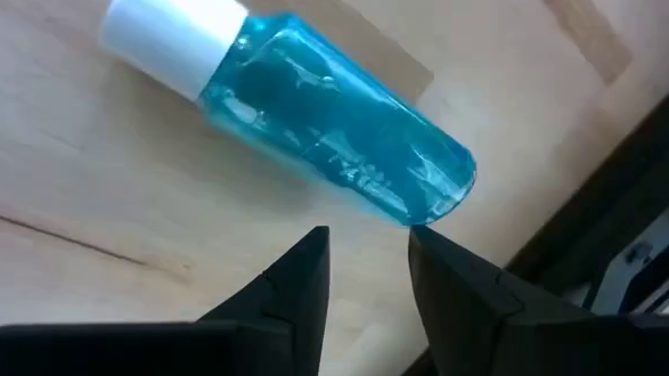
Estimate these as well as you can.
Input: Quick one: depth of the spot at pixel (483, 253)? (Unit: cm) Just the number.
Output: 14.4
Input: What's the distance to the spot at pixel (84, 13) from the camera position? (Unit: cm) Just the number.
Output: 8.0
Input: Compute the depth of the spot at pixel (455, 213) in camera coordinates. (Unit: cm) Just the number.
Output: 13.1
